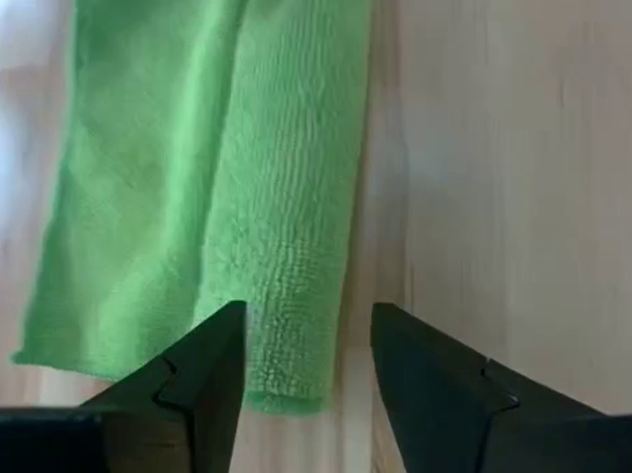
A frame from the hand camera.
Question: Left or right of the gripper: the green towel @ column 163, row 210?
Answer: Left for the green towel @ column 163, row 210.

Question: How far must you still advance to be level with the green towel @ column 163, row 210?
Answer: 2.3 in in the pointing direction.

